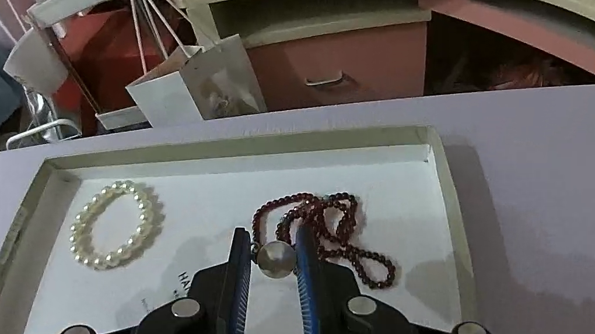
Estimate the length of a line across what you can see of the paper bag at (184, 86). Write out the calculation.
Physical size ≈ 20.2 cm
Opposite edges: (132, 97), (253, 72)
Apparent size = sqrt((253 - 132)^2 + (97 - 72)^2) = 124 px
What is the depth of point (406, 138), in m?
0.203
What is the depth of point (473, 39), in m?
0.737
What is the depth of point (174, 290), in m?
0.191
